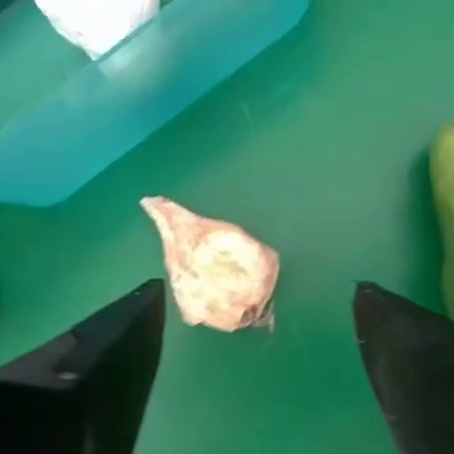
The loose white garlic at pixel (x=215, y=267) is the target; the vertical direction the teal basket at pixel (x=107, y=114) needs to travel in the image is down.
Moving the loose white garlic at pixel (x=215, y=267) over to the teal basket at pixel (x=107, y=114) requires a horizontal shift in the frame to the left.
